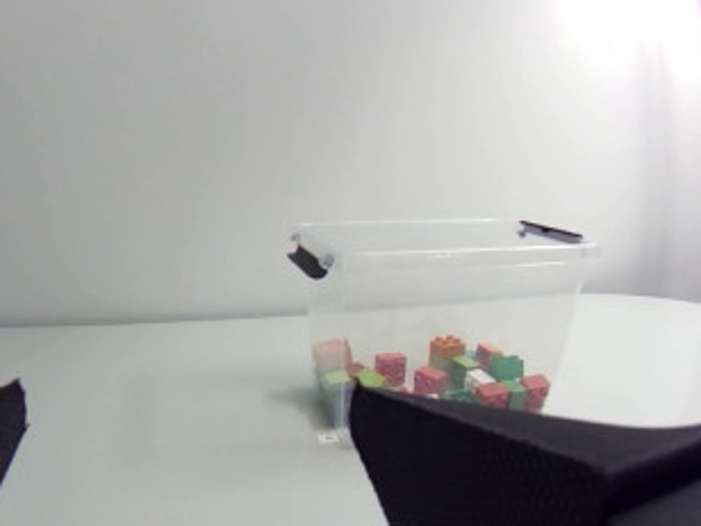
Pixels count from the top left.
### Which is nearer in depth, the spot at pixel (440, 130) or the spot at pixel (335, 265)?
The spot at pixel (335, 265)

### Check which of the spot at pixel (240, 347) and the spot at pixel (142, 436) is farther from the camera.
The spot at pixel (240, 347)

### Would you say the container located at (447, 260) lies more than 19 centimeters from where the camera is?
Yes

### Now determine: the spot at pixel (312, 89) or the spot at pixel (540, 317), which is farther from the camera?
The spot at pixel (312, 89)

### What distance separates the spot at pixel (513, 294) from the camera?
44.7 centimeters

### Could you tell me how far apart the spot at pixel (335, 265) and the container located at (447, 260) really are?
8.9 centimeters

